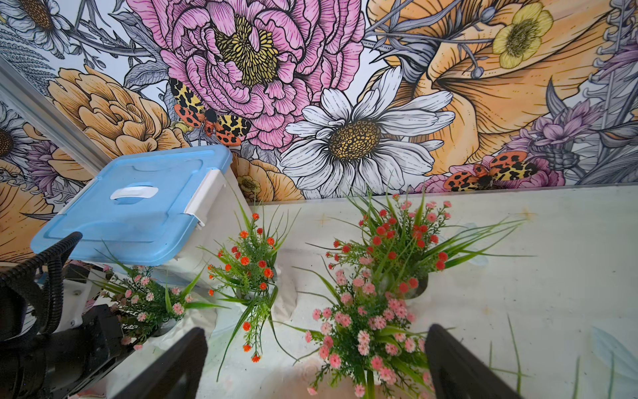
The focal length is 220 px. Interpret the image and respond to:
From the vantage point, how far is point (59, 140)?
0.495m

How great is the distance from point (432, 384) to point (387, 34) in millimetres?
361

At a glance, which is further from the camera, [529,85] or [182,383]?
[529,85]

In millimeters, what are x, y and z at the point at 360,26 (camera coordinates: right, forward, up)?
(63, 300, 229)

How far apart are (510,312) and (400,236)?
0.725 feet

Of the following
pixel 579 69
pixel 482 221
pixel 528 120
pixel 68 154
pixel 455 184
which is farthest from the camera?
pixel 68 154

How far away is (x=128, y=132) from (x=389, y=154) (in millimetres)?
572

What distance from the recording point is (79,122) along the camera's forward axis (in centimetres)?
50.0

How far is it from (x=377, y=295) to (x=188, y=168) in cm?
38.3

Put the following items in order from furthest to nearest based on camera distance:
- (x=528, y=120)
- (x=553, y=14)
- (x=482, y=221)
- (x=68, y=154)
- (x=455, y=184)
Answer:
(x=68, y=154) → (x=455, y=184) → (x=482, y=221) → (x=528, y=120) → (x=553, y=14)

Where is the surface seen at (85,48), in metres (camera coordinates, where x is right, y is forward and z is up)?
(-0.384, 0.379, 0.254)

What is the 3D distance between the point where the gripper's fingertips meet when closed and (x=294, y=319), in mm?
321

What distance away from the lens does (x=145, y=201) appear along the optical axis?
1.270 feet

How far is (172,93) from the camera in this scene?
0.417m

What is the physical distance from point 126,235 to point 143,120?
256mm

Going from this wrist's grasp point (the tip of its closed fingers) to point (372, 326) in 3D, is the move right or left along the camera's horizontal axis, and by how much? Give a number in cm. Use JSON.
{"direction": "right", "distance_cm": 5.6}

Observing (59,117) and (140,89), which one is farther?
(59,117)

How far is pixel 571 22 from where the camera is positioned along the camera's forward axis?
10.54 inches

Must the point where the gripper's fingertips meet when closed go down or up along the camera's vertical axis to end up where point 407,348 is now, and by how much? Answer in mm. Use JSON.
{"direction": "down", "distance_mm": 61}

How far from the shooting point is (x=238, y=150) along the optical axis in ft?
1.609

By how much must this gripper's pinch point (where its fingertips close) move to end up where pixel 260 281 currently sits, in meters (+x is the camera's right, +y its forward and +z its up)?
(-0.070, 0.201, -0.039)

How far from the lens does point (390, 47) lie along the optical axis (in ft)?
1.028

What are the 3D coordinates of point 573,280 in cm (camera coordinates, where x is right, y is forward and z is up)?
(38.2, 32.7, -9.7)

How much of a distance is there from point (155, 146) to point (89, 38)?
0.199 metres

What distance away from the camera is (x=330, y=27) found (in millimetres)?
307

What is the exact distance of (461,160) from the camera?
0.421 m

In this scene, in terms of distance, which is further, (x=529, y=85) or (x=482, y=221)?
(x=482, y=221)
